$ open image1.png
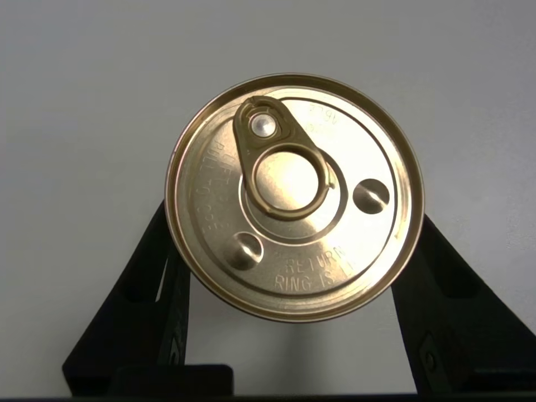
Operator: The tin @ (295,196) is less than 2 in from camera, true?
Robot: no
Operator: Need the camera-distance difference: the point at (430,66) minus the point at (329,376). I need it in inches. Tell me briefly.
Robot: Roughly 1 in farther from the camera.
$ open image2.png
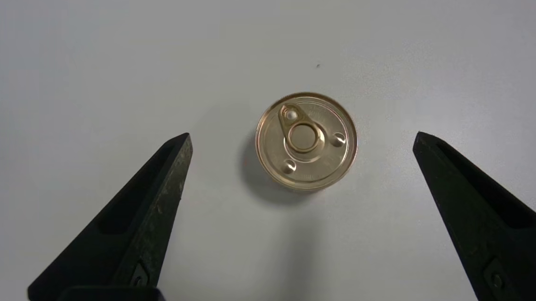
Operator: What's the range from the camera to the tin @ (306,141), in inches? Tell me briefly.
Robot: About 8 in.
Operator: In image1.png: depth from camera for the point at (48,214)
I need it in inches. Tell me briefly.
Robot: 8 in.
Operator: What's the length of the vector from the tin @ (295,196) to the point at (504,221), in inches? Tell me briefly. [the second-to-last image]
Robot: Best guess: 5 in.
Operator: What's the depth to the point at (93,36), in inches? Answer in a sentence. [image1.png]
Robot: It's roughly 9 in from the lens.
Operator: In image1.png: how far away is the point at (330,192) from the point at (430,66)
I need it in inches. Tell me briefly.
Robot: About 5 in apart.
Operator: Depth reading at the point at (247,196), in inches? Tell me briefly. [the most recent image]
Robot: Maybe 9 in.
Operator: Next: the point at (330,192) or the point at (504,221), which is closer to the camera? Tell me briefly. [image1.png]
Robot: The point at (330,192), by the look of it.
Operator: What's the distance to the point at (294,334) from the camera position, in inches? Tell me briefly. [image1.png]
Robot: 6 in, roughly.
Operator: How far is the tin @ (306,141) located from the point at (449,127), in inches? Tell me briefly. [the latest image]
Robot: Around 5 in, point to point.
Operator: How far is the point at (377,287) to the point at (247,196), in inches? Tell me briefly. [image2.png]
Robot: About 4 in apart.
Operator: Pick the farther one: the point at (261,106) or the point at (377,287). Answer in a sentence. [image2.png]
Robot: The point at (261,106), it's more distant.
